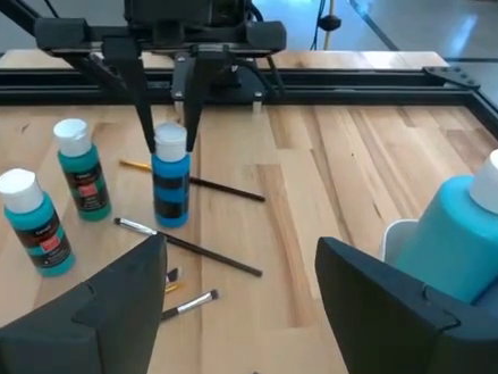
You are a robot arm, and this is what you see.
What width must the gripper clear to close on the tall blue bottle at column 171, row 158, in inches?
1.2 in

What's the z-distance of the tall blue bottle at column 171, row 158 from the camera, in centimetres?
30.3 cm

